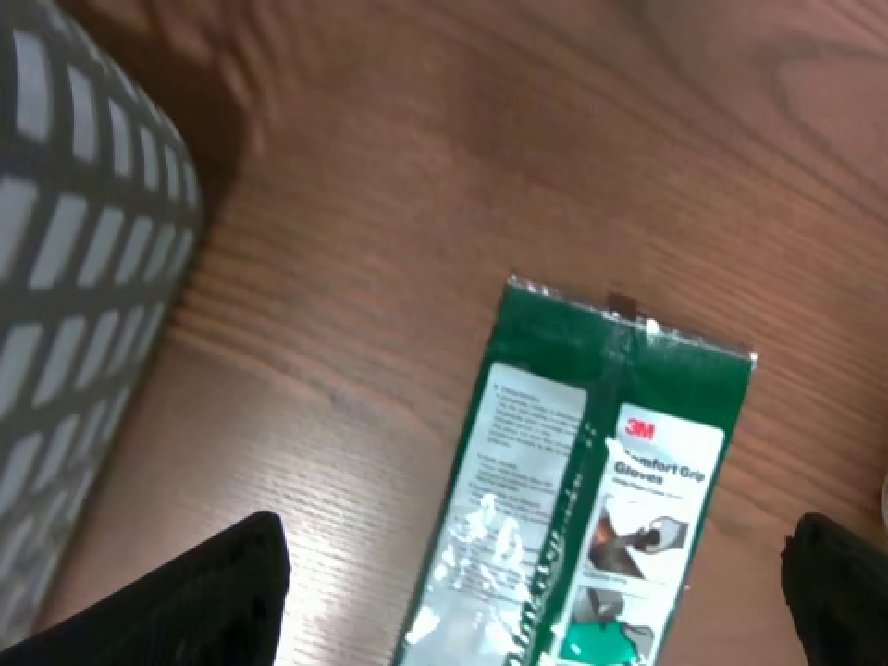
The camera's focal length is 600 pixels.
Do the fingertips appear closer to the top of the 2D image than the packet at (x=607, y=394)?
No.
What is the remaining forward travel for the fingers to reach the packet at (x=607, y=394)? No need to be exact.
19 cm.
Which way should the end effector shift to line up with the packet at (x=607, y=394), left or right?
Right.
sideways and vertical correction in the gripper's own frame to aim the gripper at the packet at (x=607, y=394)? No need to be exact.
4 cm right and 9 cm down.
